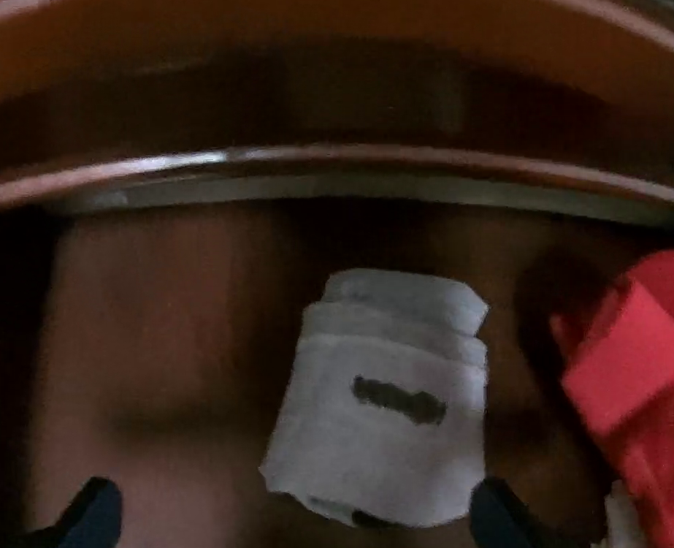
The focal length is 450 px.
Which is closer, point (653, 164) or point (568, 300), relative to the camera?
point (653, 164)

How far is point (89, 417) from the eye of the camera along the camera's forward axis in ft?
0.48

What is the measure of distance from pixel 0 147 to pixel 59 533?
0.08 metres

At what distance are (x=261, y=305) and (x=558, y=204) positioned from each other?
158 millimetres

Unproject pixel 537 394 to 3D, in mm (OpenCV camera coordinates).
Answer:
(86, 47, 171)

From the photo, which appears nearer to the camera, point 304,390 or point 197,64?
point 197,64

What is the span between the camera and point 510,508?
83mm

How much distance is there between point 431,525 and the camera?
142 millimetres

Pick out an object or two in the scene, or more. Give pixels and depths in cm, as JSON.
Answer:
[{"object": "white folded underwear roll", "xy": [373, 422], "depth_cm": 13.4}, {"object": "dark wooden drawer", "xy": [161, 444], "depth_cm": 14.6}]

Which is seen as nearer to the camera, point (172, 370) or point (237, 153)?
point (237, 153)

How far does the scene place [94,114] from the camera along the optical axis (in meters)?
0.06

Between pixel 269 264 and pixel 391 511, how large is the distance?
109 millimetres

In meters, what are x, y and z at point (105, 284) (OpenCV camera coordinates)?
(-0.099, 0.001, 0.175)

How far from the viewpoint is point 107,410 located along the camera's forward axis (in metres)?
0.15

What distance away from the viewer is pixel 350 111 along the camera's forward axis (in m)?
0.07

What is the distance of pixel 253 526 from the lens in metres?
0.14

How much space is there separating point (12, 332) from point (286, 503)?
0.429 ft

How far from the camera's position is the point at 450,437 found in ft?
0.46
